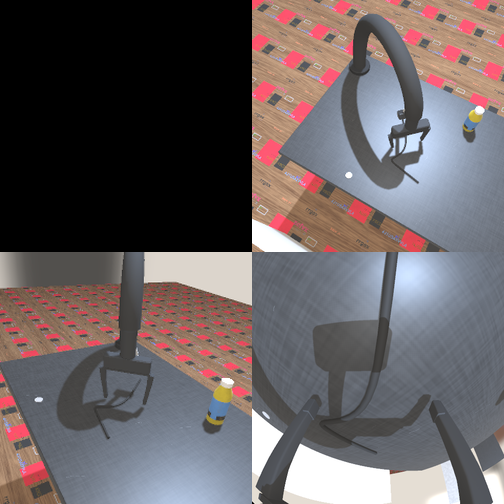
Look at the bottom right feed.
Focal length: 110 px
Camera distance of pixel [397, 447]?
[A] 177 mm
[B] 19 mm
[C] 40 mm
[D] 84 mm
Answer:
A
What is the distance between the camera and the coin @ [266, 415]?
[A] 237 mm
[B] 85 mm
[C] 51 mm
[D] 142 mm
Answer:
D
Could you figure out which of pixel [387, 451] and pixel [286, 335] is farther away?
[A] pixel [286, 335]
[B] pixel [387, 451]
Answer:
B
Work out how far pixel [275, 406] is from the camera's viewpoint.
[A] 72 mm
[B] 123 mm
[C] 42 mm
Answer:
B
